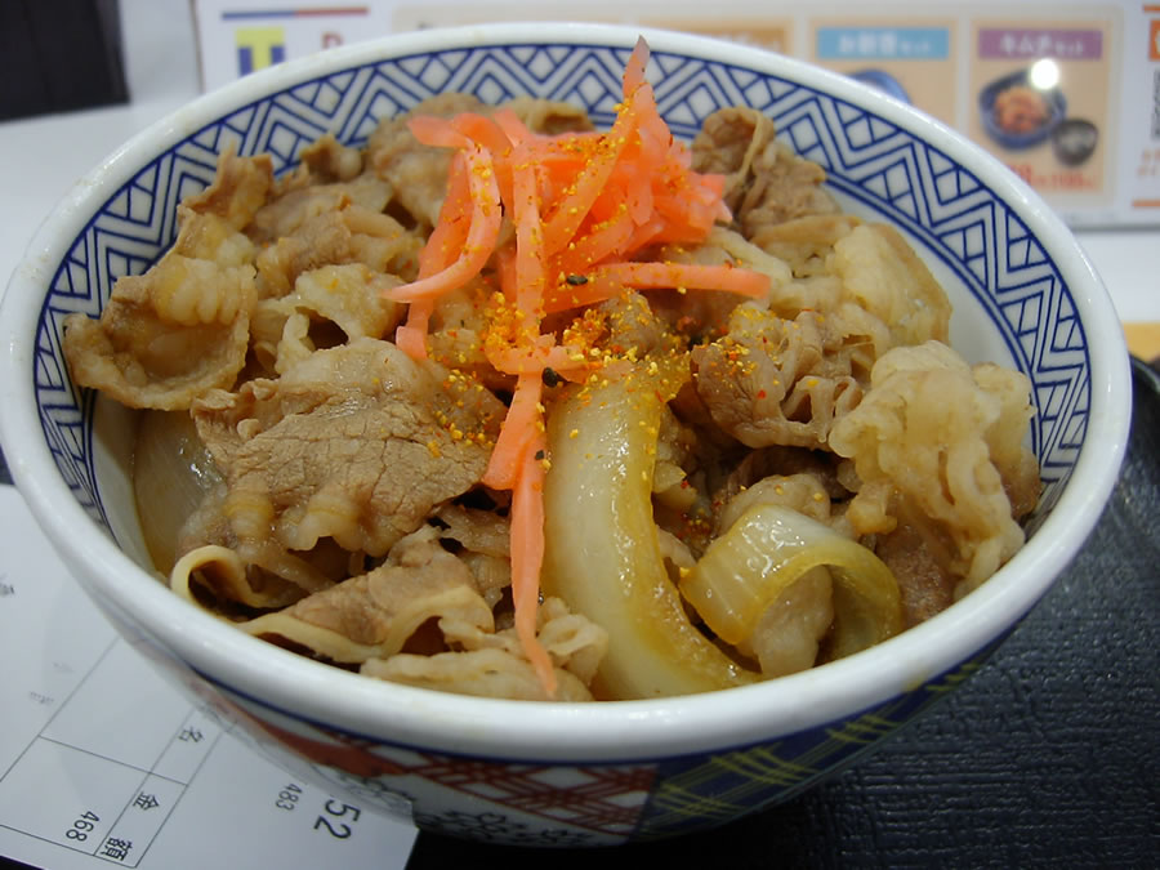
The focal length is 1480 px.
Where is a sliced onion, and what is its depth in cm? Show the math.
Pixel: (621, 547)
Opposite edges: (578, 392), (663, 694)
Size in the image = √((663 - 578)² + (694 - 392)²) = 314 px
Actual size ≈ 4.0 cm
Depth = focal length · actual size / size in the image = 1480 · 4.0 / 314 = 18.9 cm
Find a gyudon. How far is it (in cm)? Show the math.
Pixel: (560, 407)
Opposite edges: (72, 361), (1031, 462)
Size in the image = √((1031 - 72)² + (462 - 361)²) = 964 px
Actual size ≈ 13.3 cm
Depth = focal length · actual size / size in the image = 1480 · 13.3 / 964 = 20.4 cm
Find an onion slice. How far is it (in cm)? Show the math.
Pixel: (781, 566)
Opposite edges: (699, 561), (900, 597)
Size in the image = √((900 - 699)² + (597 - 561)²) = 204 px
Actual size ≈ 2.6 cm
Depth = focal length · actual size / size in the image = 1480 · 2.6 / 204 = 18.9 cm
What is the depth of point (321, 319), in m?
0.218
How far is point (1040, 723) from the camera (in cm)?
22.2
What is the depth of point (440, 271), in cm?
21.5
